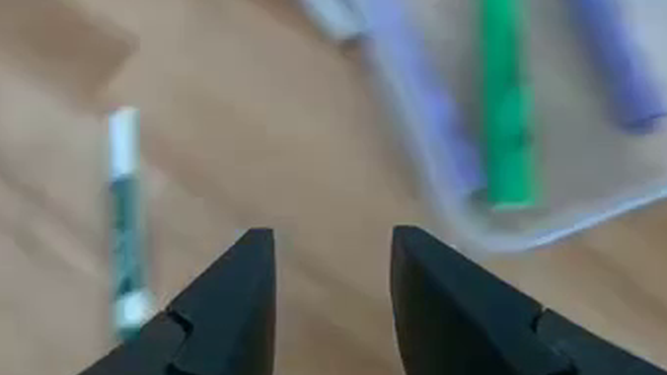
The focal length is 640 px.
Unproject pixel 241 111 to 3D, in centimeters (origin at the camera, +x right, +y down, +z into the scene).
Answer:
(-4.0, -3.3, 27.6)

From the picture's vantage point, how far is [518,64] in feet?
0.88

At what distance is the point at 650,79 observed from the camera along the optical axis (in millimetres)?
267

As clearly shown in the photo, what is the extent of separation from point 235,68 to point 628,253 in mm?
179

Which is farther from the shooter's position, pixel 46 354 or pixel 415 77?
pixel 415 77

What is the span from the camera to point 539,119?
278mm

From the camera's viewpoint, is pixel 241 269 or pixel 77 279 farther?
pixel 77 279

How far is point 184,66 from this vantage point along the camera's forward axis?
28.0 cm

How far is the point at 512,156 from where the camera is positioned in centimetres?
26.0

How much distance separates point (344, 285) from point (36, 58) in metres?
0.17

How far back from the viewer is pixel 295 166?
0.27m

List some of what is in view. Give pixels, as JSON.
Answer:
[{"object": "clear bin", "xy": [662, 162]}]

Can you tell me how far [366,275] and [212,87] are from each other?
10.4cm

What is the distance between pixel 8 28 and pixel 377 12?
17.1 cm

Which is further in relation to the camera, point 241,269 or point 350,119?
point 350,119

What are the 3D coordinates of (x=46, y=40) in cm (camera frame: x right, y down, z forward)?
(-13.3, -6.8, 28.1)

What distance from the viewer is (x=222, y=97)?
27.7cm

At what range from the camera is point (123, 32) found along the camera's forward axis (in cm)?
28.3
